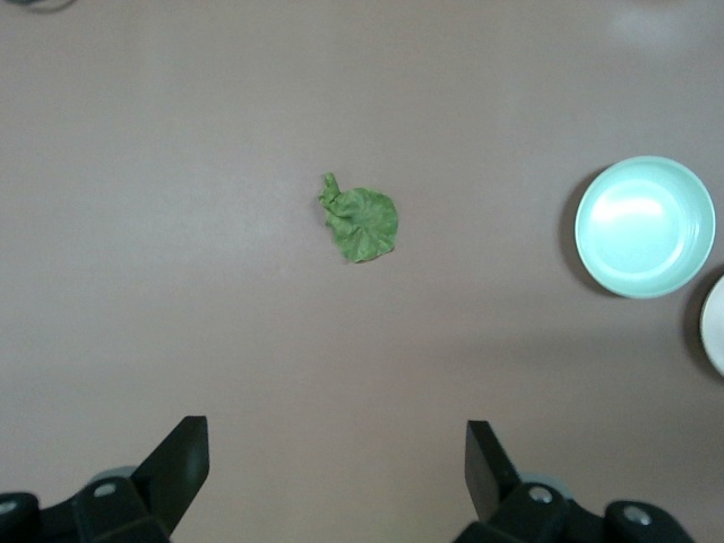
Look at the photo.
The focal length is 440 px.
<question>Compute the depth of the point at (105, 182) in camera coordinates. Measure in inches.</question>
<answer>26 inches</answer>
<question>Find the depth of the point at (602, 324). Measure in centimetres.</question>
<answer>66 centimetres</answer>
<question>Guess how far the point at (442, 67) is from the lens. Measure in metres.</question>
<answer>0.64 metres</answer>
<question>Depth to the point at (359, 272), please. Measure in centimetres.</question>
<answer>66 centimetres</answer>
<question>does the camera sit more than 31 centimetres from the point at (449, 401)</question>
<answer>yes</answer>
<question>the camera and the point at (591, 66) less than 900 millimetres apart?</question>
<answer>yes</answer>
